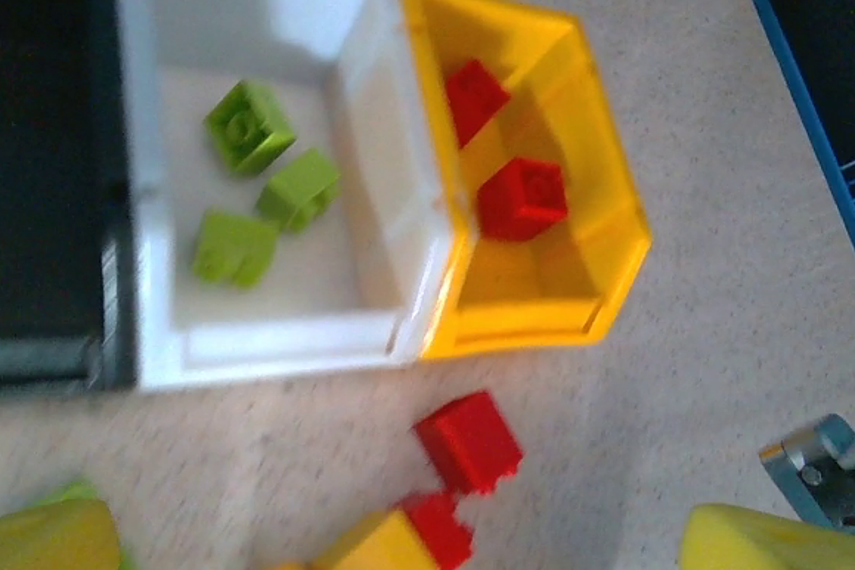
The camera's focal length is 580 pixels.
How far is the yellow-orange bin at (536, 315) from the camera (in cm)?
30.7
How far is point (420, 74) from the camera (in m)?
0.256
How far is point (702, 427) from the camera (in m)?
0.381
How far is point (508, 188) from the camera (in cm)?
31.8
